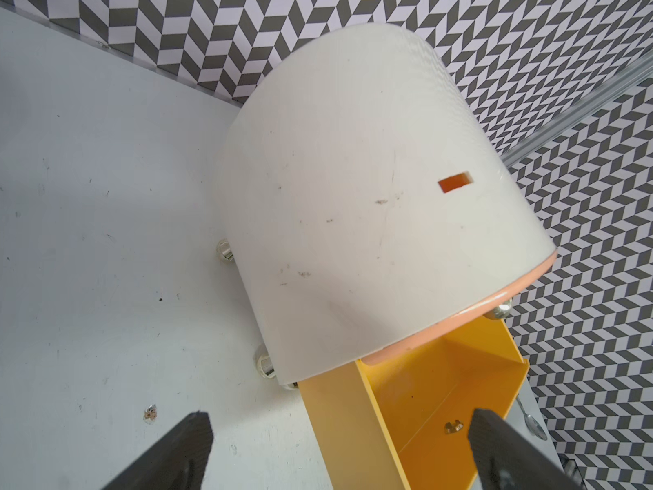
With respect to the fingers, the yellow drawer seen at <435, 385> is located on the right.
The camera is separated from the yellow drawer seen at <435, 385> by 293 millimeters.
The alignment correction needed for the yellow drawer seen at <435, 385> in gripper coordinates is 123 millimeters to the right and 158 millimeters down.
